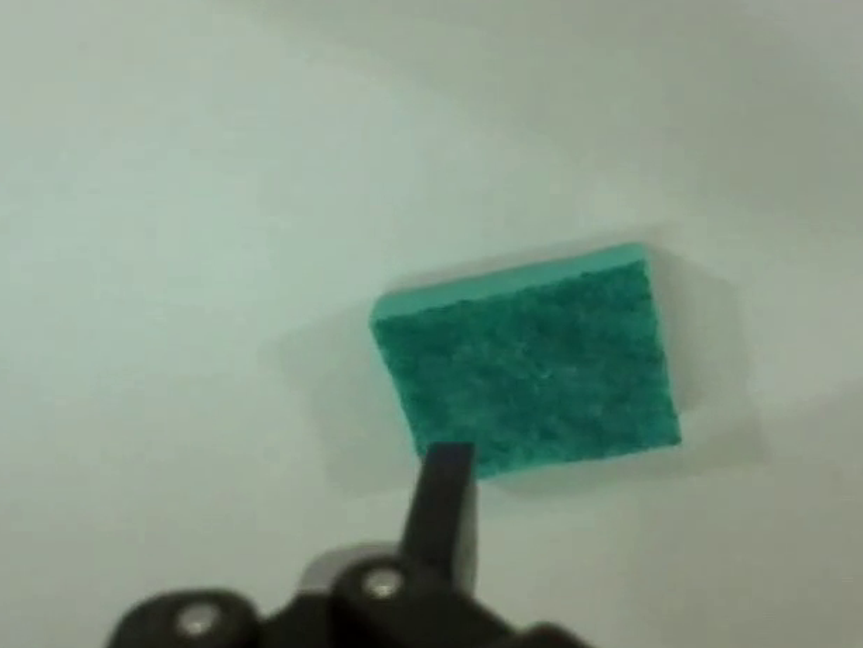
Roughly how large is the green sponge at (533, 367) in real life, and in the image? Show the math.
Actual size ~ 8.0 cm
Edge pixels: (399, 395), (661, 342)
Apparent size = sqrt((661 - 399)**2 + (395 - 342)**2) = 267 px
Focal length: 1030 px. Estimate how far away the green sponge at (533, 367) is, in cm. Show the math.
Distance from the camera = focal length * actual size / apparent size = 1030 * 8.0 / 267 = 30.9 cm
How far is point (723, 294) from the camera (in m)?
0.312
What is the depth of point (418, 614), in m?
0.110
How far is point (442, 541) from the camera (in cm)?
12.7
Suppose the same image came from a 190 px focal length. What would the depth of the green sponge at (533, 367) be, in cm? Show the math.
Distance from the camera = focal length * actual size / apparent size = 190 * 8.0 / 267 = 5.7 cm
